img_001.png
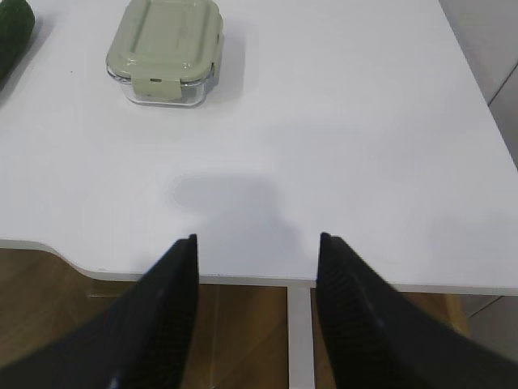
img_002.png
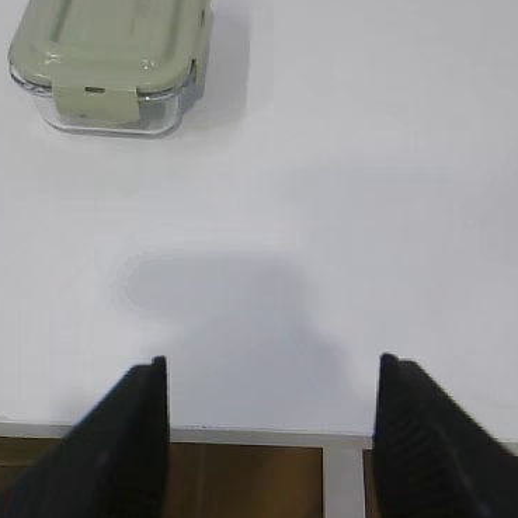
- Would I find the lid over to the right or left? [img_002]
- left
